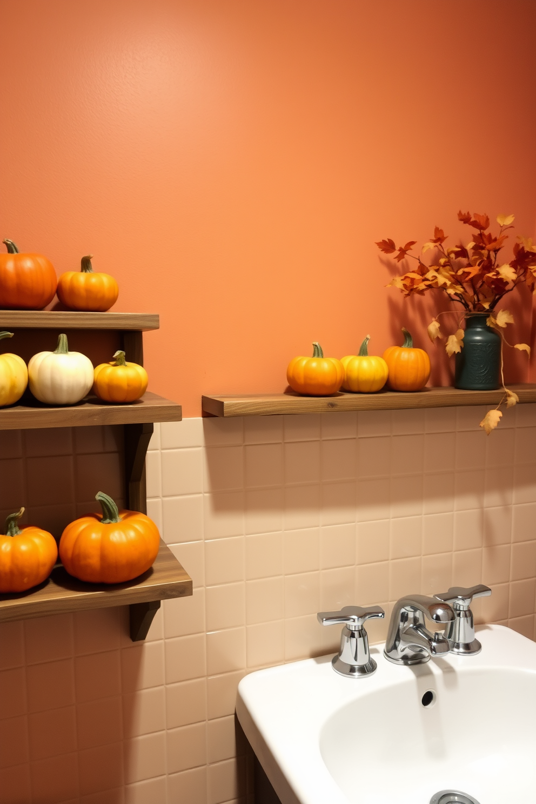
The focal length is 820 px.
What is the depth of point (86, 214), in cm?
109.4
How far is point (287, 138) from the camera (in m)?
1.197
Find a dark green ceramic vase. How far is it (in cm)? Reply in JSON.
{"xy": [479, 356], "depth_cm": 127.6}
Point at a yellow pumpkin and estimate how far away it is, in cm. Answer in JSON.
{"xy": [87, 288], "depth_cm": 101.7}
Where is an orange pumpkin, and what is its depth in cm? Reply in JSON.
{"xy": [109, 544], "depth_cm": 97.8}
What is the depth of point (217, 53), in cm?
114.3
